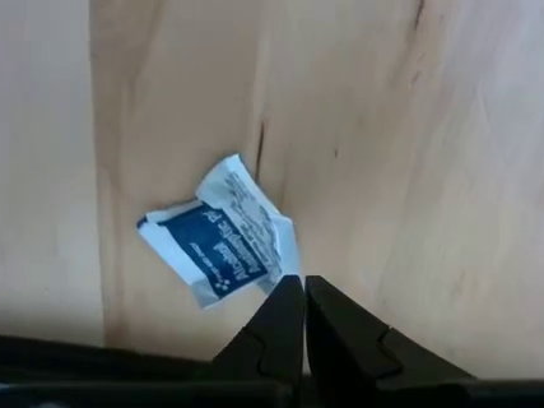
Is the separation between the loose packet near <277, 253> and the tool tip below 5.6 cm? yes
